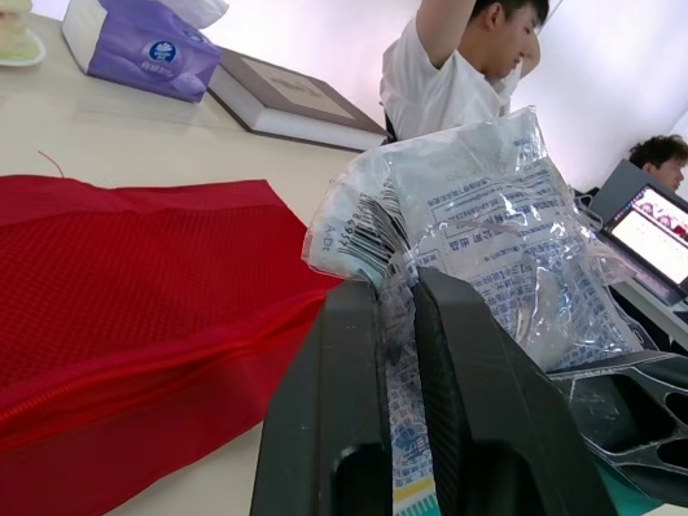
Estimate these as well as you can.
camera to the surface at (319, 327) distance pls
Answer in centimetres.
7.8 centimetres.
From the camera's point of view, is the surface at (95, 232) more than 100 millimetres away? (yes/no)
Yes.
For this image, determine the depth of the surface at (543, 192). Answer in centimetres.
12.0 centimetres.
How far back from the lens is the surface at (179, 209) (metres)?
0.333 metres.
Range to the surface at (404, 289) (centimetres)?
10.4 centimetres.
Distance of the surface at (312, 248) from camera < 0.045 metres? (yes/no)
No.
